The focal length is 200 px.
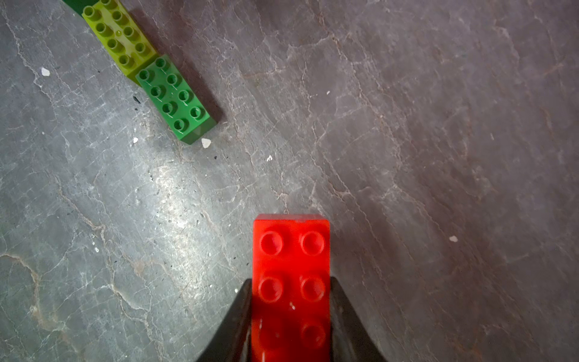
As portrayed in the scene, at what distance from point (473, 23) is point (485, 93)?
2.60 inches

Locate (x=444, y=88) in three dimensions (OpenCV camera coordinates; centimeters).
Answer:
(15.2, -7.9, 19.5)

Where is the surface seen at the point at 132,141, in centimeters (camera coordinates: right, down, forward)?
(-14.0, -3.0, 18.5)

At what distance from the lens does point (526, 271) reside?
0.612 ft

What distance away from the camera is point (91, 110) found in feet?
0.608

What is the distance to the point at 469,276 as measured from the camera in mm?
185

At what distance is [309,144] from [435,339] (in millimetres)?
199

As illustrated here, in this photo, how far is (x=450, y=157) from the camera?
191 millimetres

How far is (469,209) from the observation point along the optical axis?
0.189m

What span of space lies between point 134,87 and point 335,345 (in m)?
0.236

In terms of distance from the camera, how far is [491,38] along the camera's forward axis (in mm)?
199

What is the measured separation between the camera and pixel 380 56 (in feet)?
0.639

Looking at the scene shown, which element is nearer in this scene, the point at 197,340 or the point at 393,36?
the point at 197,340

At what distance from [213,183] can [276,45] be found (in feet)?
0.443

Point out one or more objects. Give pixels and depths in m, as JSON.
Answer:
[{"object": "lime brick", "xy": [120, 34], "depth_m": 0.171}]

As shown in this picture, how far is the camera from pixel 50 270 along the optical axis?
0.577 ft
